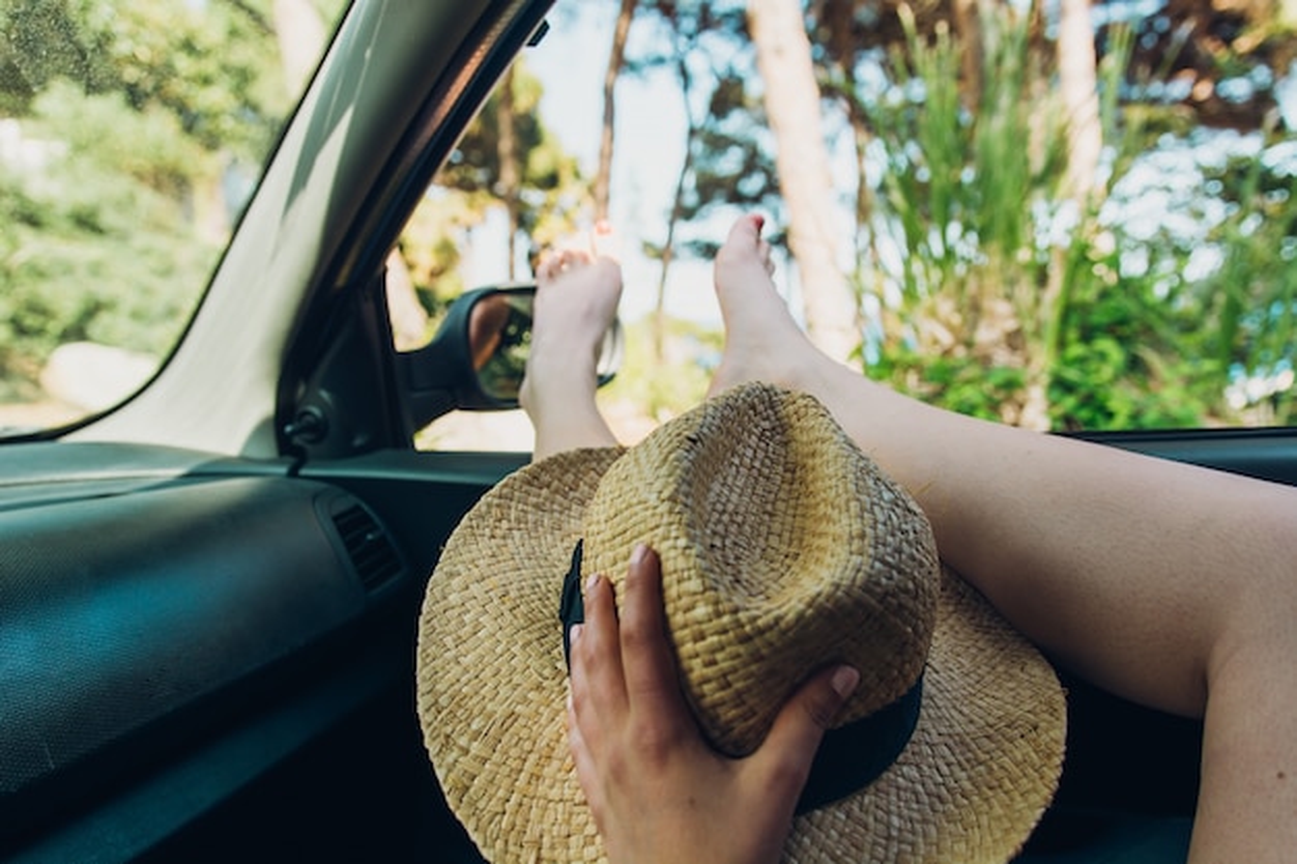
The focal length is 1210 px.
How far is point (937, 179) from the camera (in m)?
1.577
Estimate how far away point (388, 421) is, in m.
1.086
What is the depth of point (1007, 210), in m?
1.558
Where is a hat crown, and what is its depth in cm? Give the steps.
Location: (769, 558)
Edges: (653, 434), (898, 695)
Size in the image = √((898 - 653)² + (695 - 434)²) = 358 px
Real size ≈ 18.0 cm
Distance from the camera = focal length · real size / size in the image = 1210 · 18.0 / 358 = 60.8 cm
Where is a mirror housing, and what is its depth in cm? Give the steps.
Location: (483, 355)
Edges: (405, 382), (616, 320)
Size in the image = √((616 - 405)² + (382 - 320)²) = 220 px
Real size ≈ 19.8 cm
Distance from the camera = focal length · real size / size in the image = 1210 · 19.8 / 220 = 108.9 cm
